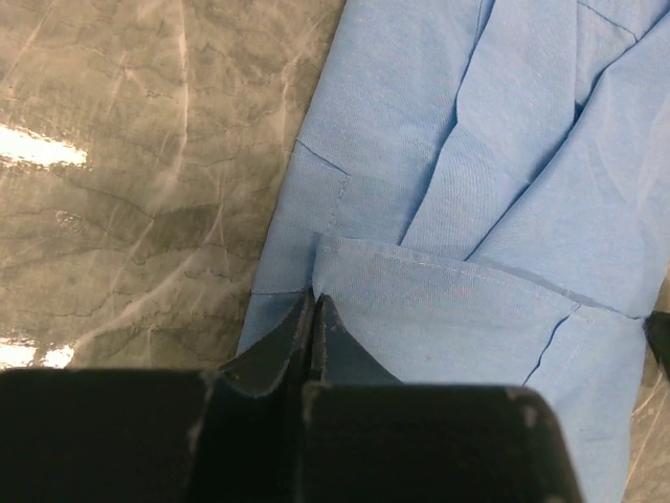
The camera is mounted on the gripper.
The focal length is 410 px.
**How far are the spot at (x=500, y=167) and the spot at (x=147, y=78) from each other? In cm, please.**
14.6 cm

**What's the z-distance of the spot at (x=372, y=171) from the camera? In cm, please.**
15.7 cm

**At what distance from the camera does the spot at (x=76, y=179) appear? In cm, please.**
11.6 cm

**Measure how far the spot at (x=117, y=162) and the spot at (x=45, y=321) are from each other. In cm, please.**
5.0 cm

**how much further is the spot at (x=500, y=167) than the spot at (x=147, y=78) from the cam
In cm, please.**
6.3 cm

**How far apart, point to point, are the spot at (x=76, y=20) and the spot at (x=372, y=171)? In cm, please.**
10.2 cm

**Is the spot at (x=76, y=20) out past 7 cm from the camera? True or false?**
true

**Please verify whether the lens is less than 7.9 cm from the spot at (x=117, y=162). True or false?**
false

